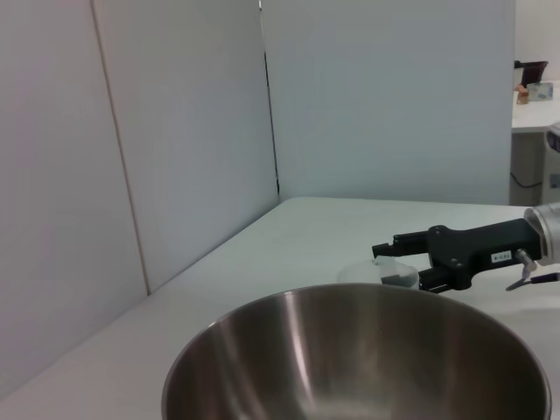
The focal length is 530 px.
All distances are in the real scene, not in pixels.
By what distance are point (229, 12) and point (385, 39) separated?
24.9 cm

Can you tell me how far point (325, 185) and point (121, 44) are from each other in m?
0.474

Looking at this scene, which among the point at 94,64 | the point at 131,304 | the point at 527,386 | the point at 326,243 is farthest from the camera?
the point at 326,243

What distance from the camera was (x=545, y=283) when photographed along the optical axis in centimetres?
57.3

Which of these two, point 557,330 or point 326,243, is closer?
point 557,330

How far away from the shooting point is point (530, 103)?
6.114 ft

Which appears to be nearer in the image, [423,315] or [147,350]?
[423,315]

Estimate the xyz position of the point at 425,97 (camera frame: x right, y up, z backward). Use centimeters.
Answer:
(24.3, 18.5, -86.1)

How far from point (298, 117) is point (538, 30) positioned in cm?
202.1

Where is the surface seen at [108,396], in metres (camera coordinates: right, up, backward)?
(-0.144, -0.161, -0.468)

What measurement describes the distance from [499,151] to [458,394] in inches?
23.09

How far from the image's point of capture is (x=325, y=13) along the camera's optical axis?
2.819 ft

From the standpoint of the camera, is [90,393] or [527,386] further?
[90,393]

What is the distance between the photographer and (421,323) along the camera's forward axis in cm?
40.2

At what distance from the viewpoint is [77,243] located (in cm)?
54.8

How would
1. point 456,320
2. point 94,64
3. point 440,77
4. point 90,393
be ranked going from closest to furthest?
1. point 456,320
2. point 90,393
3. point 94,64
4. point 440,77

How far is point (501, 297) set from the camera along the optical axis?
1.827ft

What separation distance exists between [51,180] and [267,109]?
0.477 m

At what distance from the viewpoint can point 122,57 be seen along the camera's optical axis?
23.16 inches

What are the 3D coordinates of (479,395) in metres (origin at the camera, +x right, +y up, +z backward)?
(0.136, -0.122, -0.356)

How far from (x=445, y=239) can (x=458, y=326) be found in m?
0.139

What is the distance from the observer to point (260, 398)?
1.310 feet

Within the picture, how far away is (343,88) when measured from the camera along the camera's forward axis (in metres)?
0.891
